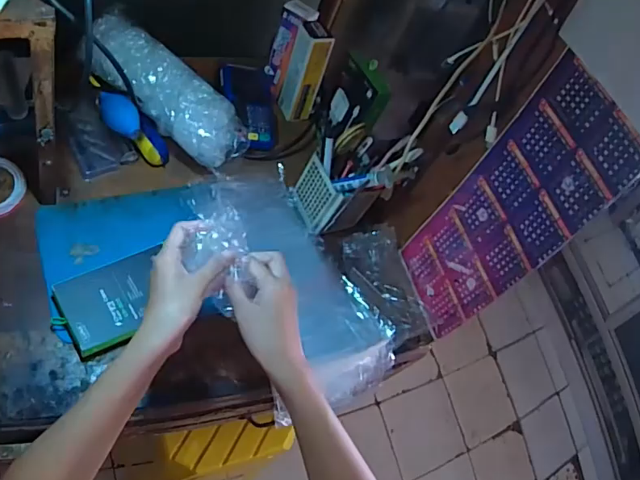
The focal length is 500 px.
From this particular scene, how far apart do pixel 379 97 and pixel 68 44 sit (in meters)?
0.510

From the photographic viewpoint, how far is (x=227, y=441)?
854 mm

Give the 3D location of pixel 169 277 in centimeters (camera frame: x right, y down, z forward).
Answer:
(-13.4, 3.4, 43.0)

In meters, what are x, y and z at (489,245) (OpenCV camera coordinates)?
(0.217, 0.011, 0.601)

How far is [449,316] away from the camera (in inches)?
26.45

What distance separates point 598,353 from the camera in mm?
1942

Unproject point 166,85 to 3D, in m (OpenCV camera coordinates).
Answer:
(-0.200, -0.208, 0.618)

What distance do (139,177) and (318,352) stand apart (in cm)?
34.8

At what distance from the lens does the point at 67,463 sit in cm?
31.5

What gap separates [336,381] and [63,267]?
14.84 inches

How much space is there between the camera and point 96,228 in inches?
23.46

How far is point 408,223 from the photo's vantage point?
2.409 feet

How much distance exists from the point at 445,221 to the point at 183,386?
39.4 cm

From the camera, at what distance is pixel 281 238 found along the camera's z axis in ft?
2.352

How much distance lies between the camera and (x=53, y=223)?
0.582 metres

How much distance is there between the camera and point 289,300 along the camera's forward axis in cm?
44.6
